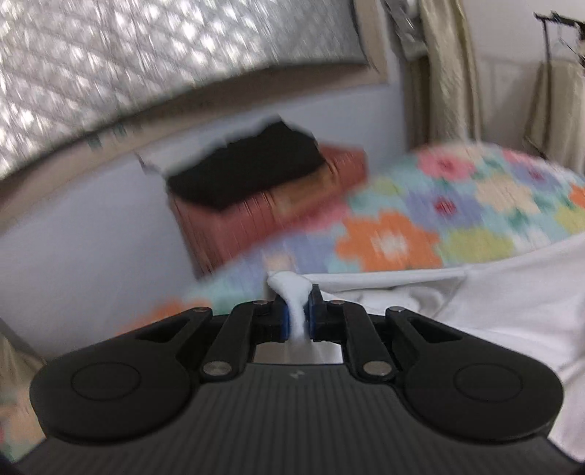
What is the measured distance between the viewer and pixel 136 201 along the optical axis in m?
0.60

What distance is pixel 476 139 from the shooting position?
3.330 ft

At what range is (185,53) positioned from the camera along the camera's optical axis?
0.49 m

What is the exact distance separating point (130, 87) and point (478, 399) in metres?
0.70

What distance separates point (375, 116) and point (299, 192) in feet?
2.40

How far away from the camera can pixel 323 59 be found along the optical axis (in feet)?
2.19

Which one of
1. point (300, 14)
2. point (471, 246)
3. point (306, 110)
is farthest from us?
point (306, 110)

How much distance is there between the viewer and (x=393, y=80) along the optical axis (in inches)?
41.82

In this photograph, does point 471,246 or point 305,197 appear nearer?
point 471,246

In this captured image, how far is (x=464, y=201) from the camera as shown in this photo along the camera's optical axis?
46.1 cm

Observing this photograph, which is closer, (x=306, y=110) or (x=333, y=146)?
(x=333, y=146)

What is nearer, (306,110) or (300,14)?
(300,14)

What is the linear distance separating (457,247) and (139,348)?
0.42 m

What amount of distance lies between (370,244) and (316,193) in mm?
196

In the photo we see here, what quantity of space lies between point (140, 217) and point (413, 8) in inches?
48.24

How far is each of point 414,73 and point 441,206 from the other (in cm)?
94.9

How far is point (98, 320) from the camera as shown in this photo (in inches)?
23.88

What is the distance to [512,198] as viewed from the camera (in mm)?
435

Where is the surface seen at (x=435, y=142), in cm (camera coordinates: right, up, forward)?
(62.3, 38.6, 107.7)

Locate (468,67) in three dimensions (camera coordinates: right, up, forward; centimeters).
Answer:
(75.3, 70.3, 86.5)

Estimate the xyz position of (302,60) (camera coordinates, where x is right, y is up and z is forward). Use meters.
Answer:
(0.017, 0.441, 0.623)

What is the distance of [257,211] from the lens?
47.7 cm

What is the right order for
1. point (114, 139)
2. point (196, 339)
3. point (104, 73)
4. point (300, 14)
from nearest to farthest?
point (196, 339) < point (104, 73) < point (114, 139) < point (300, 14)
